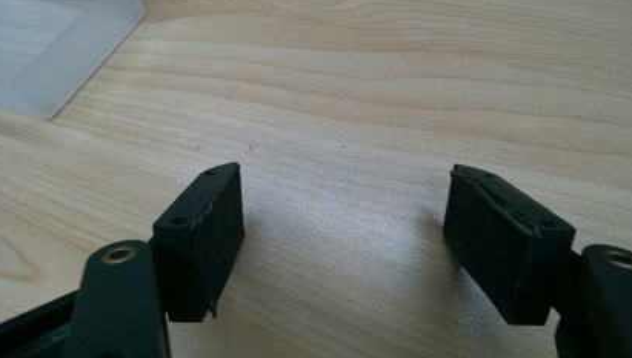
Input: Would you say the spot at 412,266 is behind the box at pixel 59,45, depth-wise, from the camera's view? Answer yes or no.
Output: No.
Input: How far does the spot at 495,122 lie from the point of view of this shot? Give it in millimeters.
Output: Approx. 127 mm.
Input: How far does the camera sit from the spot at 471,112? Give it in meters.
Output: Approx. 0.129 m.
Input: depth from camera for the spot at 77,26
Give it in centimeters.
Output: Approx. 12.7 cm.
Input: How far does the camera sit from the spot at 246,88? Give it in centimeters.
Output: Approx. 13.5 cm.
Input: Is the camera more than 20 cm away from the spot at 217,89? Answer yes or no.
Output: No.
